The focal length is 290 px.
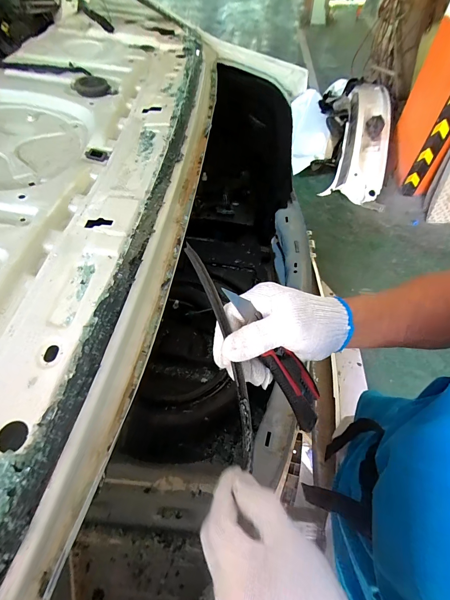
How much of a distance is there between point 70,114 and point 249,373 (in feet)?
1.731

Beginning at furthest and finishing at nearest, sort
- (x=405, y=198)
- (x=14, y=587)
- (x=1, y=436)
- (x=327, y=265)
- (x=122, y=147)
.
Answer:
(x=405, y=198) > (x=327, y=265) > (x=122, y=147) > (x=1, y=436) > (x=14, y=587)

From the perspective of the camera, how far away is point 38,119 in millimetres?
482

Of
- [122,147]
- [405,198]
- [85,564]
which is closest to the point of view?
[122,147]

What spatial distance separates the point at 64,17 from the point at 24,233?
0.732 m

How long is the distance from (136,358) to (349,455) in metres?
0.361

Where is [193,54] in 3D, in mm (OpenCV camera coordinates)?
(-68, -523, 612)

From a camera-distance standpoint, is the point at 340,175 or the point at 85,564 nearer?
the point at 85,564

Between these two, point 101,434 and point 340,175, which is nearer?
point 101,434

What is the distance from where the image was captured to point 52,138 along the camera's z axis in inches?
18.11

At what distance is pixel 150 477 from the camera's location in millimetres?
729

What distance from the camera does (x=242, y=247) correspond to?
3.622 feet

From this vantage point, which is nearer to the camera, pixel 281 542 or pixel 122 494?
pixel 281 542

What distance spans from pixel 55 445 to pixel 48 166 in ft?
1.298

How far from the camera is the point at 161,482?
706 millimetres

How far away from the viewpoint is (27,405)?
24.8 centimetres

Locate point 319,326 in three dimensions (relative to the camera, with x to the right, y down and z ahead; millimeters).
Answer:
(85, 24, 258)

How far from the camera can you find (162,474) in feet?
2.402

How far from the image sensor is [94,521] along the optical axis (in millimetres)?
641

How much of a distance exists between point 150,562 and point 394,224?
94.59 inches

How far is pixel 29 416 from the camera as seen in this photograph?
243mm

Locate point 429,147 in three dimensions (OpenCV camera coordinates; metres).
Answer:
(1.426, -1.061, 2.004)

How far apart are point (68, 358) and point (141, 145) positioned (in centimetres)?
35.5
